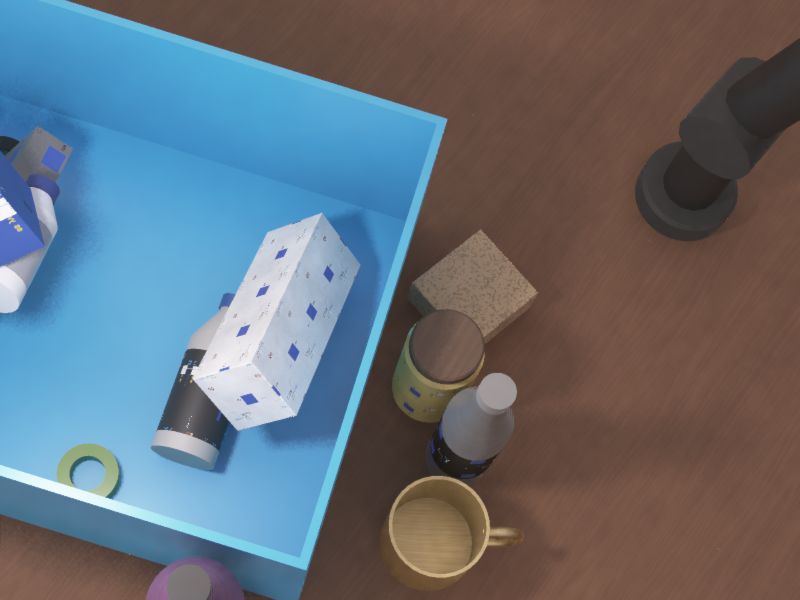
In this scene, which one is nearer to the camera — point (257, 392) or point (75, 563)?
point (257, 392)

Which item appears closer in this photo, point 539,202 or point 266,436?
point 266,436

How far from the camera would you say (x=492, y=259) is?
4.333 feet

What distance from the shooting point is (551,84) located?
1.442m

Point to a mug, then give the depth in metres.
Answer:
[438,533], 1.267 metres

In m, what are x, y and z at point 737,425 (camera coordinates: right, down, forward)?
(0.330, 0.123, 1.337)

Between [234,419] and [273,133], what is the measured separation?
27.4 cm

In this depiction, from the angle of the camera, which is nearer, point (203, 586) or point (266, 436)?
point (203, 586)

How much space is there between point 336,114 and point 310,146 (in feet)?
0.265

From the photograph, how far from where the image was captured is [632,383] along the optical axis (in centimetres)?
134.0

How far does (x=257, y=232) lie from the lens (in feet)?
4.427

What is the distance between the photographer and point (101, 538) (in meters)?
1.193

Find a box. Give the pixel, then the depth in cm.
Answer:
(278,324), 117.3 cm

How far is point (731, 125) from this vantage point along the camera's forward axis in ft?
3.933

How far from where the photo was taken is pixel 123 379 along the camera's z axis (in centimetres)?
128.6

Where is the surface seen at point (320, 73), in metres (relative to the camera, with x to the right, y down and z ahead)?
(-0.082, -0.235, 1.419)

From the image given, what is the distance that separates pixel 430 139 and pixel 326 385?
10.45 inches

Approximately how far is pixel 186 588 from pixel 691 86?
814 mm

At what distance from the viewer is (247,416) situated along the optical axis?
117.9 centimetres
